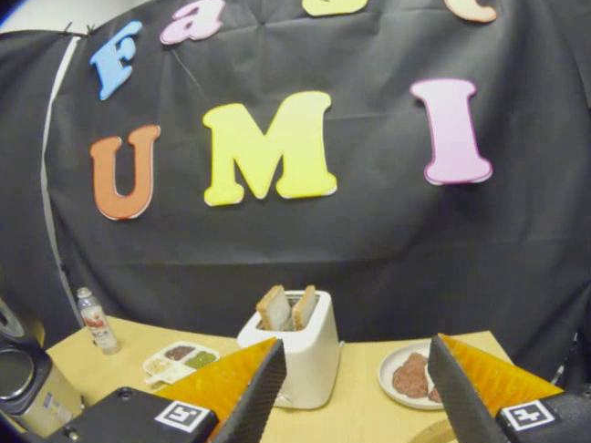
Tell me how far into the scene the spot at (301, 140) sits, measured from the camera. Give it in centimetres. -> 70.3 cm.
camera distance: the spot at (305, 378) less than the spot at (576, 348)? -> Yep.
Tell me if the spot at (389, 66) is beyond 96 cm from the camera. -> Nope.
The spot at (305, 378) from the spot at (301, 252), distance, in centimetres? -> 37.3 cm.
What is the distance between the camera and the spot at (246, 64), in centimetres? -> 72.1 cm.
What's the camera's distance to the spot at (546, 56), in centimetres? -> 47.7 cm.
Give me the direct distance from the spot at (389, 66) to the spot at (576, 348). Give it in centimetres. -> 112.8 cm.
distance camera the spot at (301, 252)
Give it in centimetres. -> 70.1 cm.
